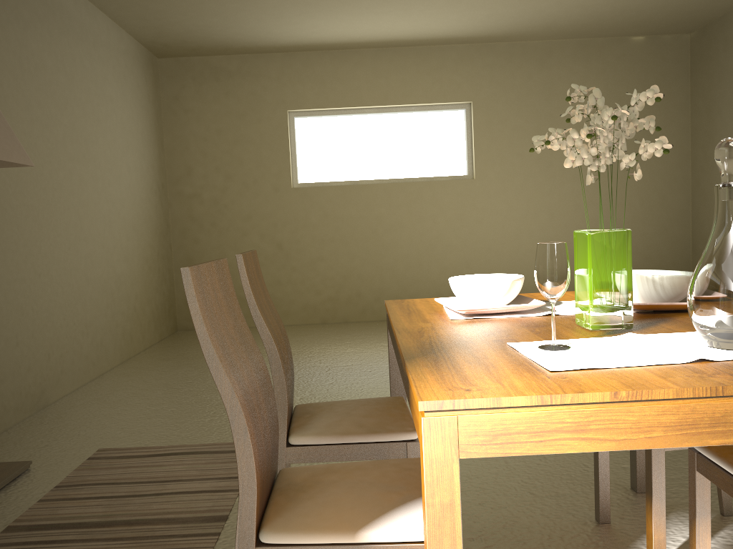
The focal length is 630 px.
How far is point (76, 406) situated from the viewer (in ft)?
13.5

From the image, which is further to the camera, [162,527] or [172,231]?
[172,231]

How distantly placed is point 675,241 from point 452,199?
8.33 ft

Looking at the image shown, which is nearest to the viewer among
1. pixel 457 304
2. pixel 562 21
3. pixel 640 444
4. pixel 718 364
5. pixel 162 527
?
pixel 640 444

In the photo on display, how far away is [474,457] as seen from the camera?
1.05 m

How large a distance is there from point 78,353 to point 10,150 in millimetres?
2161

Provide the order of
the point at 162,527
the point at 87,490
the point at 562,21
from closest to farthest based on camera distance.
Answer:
the point at 162,527
the point at 87,490
the point at 562,21

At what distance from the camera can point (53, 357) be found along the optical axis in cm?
425

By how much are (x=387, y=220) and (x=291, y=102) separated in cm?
166

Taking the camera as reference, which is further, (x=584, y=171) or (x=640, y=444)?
(x=584, y=171)

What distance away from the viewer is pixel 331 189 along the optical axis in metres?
7.01

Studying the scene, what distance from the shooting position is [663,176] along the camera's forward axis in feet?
23.1

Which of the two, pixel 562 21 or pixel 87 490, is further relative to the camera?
pixel 562 21

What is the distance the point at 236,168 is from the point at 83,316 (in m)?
2.77

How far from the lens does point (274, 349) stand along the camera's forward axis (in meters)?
1.85

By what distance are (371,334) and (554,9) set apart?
3.52 m

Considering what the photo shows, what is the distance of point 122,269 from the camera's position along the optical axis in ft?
18.2

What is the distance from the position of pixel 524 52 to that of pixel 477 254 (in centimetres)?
226

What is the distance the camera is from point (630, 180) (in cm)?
704

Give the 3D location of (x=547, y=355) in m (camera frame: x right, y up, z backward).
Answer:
(0.38, -0.17, -1.32)

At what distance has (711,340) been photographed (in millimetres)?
1293

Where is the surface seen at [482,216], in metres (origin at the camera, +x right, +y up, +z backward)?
(1.28, 0.64, -7.05)

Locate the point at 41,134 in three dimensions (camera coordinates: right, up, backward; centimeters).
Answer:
(-217, 94, -424)
